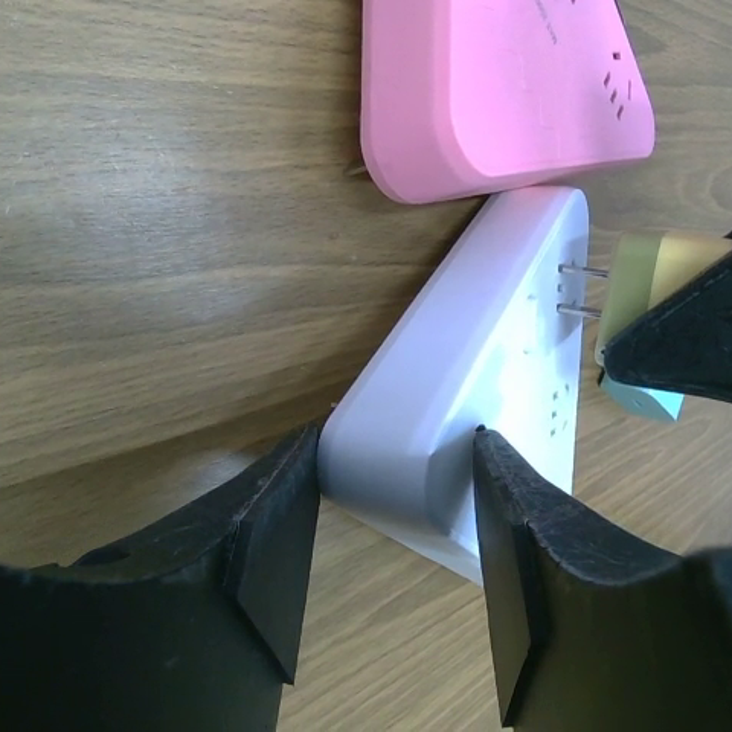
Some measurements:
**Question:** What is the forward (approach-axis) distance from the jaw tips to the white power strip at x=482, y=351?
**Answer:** About 2.0 cm, forward only.

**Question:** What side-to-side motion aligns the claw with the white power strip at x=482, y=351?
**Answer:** 2.2 cm right or so.

